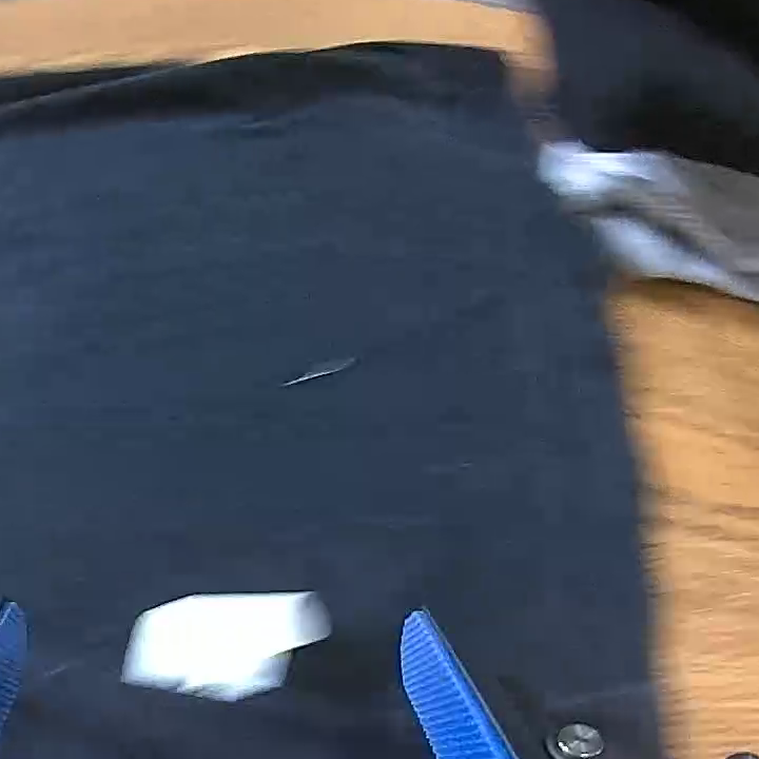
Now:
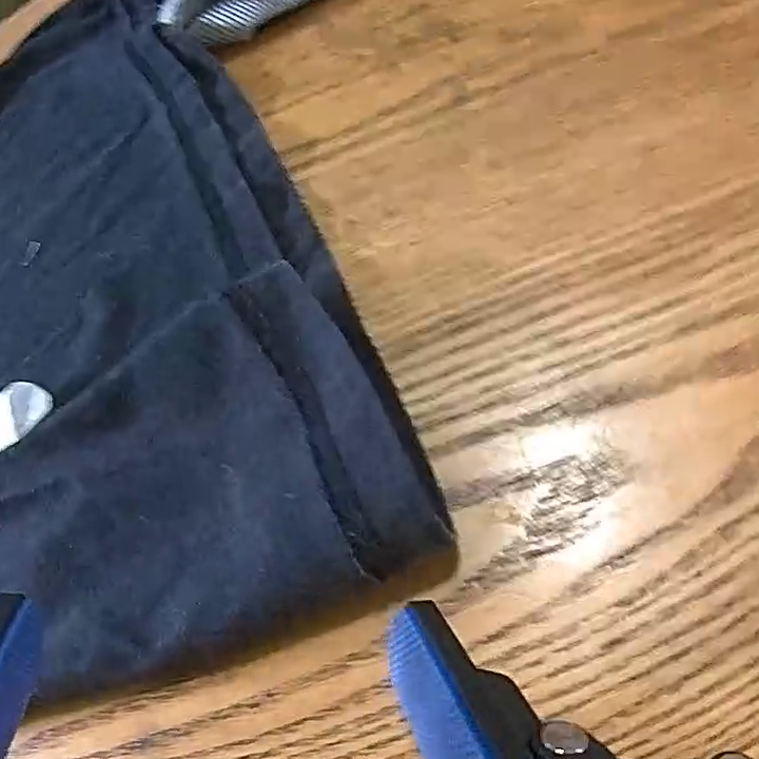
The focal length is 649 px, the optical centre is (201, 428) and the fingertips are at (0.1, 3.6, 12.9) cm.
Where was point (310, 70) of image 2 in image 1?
[684, 384]
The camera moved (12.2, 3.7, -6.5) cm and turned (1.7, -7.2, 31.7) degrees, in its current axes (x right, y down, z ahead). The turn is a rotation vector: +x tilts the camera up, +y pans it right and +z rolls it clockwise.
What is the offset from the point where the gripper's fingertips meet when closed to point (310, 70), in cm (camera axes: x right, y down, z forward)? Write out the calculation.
Same point in image 1: (684, 384)
Lens distortion: too large to triangulate
Depth by eye ~ 23.5 cm
Right of the camera ~ 4.5 cm
Down from the camera ~ -14.8 cm
Offset = (right, down, depth) - fingertips = (4.5, -14.8, 23.5) - (0.1, 3.6, 12.9) = (4.4, -18.4, 10.6) cm
Between the fingers? no
